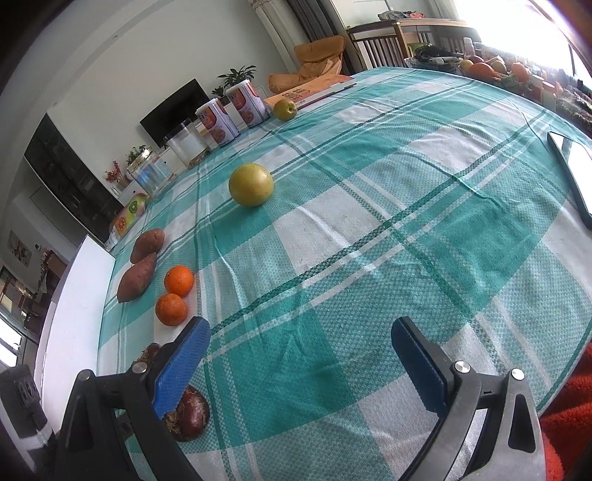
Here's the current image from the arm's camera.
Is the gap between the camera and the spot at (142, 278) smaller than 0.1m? nope
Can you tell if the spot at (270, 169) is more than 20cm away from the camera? yep
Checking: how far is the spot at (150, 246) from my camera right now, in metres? Estimated at 0.294m.
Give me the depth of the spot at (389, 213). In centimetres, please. The depth is 17.1cm.
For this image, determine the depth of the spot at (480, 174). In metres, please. I'd estimate 0.149m.
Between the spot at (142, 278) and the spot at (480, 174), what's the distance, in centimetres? The distance is about 40.2cm.
